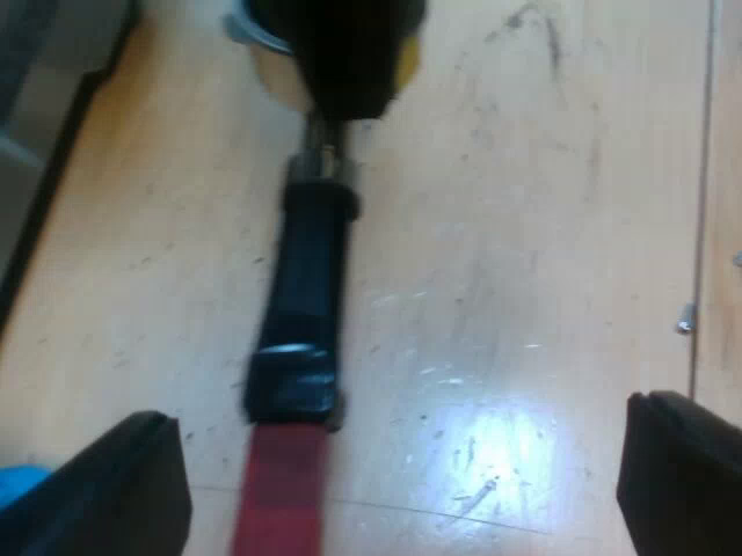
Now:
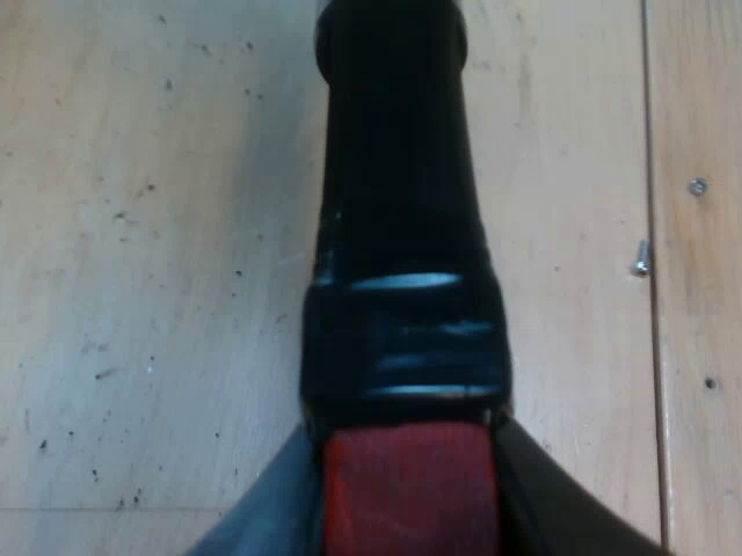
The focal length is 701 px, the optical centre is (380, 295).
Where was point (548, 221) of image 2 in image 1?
[605, 283]
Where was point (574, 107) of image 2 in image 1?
[636, 186]
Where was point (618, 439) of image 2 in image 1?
hidden
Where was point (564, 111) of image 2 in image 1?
[627, 190]
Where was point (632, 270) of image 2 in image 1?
[676, 328]
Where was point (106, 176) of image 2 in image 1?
[253, 229]
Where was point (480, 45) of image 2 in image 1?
[558, 131]
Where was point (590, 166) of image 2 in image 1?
[646, 237]
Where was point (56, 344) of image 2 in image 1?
[210, 356]
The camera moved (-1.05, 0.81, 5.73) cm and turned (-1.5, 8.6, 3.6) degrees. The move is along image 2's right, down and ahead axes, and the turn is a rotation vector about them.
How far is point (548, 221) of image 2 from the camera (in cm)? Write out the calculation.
Match in image 1: (605, 283)
Lens distortion: small
Corrected for the turn = (605, 283) rotated by (1.5, -8.6, -3.6) degrees = (492, 255)
Parallax in x = 492 - 548 = -56 px
Pixels from centre = 492 - 380 = 112 px
Depth = (focal length * move right - pixels from centre * move ahead) / parallax = (701 * (-1.05) - 112 * 5.73) / (-56) = (-736.05 - 641.76) / (-56) = -1377.81 / (-56) = 24.6 cm
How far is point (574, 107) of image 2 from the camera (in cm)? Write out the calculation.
Match in image 1: (636, 186)
Lens distortion: small
Corrected for the turn = (636, 186) rotated by (1.5, -8.6, -3.6) degrees = (516, 160)
Parallax in x = 516 - 574 = -58 px
Pixels from centre = 516 - 380 = 136 px
Depth = (focal length * move right - pixels from centre * move ahead) / parallax = (701 * (-1.05) - 136 * 5.73) / (-58) = (-736.05 - 779.28) / (-58) = -1515.33 / (-58) = 26.1 cm
